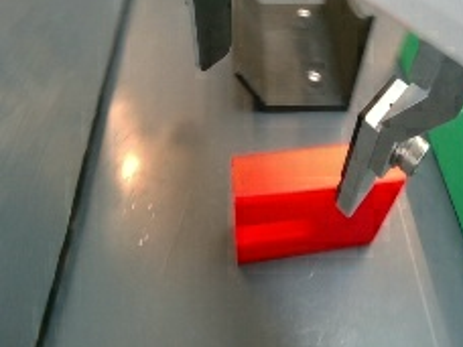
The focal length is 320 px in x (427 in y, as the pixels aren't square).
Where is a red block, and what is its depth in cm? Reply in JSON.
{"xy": [285, 201], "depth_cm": 18.2}
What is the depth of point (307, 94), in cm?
29.2
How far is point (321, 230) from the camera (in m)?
0.209
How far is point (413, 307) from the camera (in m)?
0.215
